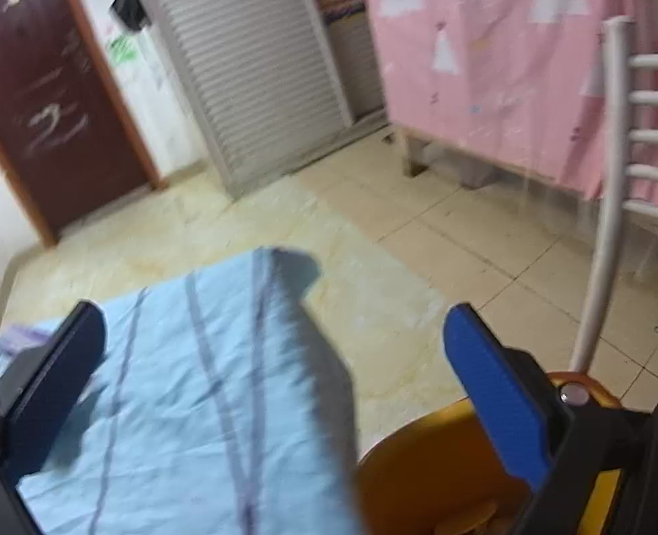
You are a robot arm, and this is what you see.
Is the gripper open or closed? The gripper is open, with its two jaws wide apart.
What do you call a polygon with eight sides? An octagon
Using depth, how far is the yellow bin at pixel (408, 478) from the white slatted chair at pixel (610, 175)? In centimeters, please. Round it. 33
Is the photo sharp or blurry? The photo is rather blurry, with soft edges throughout.
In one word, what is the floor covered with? Tiles
